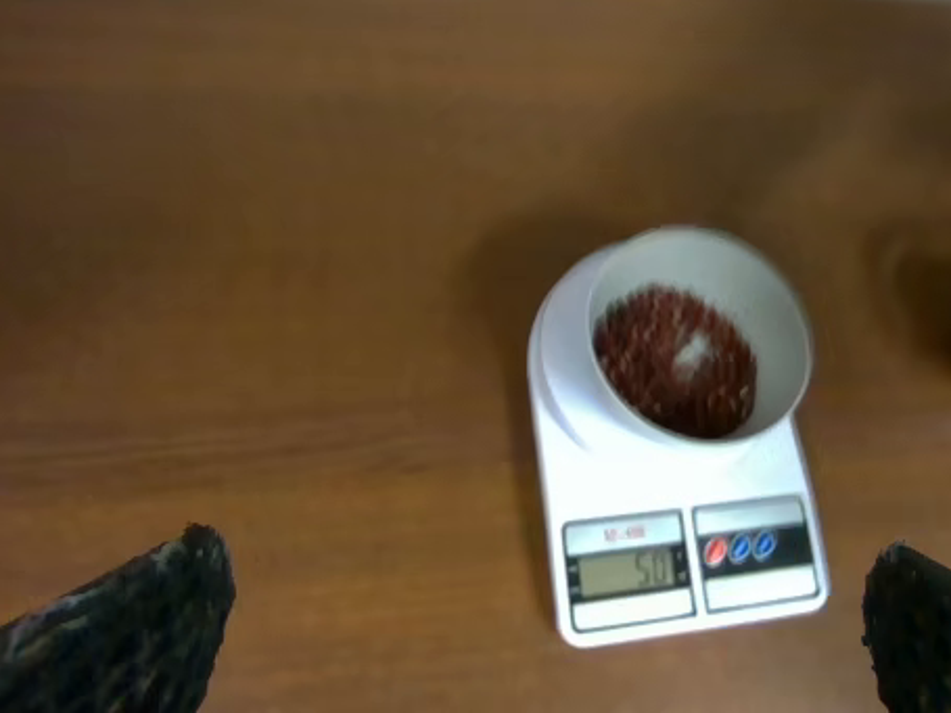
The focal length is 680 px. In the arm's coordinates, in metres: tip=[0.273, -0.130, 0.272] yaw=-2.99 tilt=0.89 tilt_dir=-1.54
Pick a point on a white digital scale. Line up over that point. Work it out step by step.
White digital scale: pixel (682, 525)
Going straight down, the gripper lands at: (477, 626)
Gap right in the image ≈ 0.107 m
Gap up in the image ≈ 0.052 m
Image right, in the arm's axes = (cos(yaw), sin(yaw)) = (cos(-2.99), sin(-2.99)) = (-0.989, -0.151)
Image up, in the arm's axes = (-sin(yaw), cos(yaw)) = (0.151, -0.989)
Move = gap right × image right + gap up × image up = 0.107 × (-0.989, -0.151) + 0.052 × (0.151, -0.989) = (-0.098, -0.068) m
Goal = tip + move = (0.273, -0.130) + (-0.098, -0.068) = (0.175, -0.198) m
Length of the move = √((-0.098)² + (-0.068)²) = 0.119 m
Lined up before the move (within 0.02 m)? 0.119 ≥ 0.02, so no
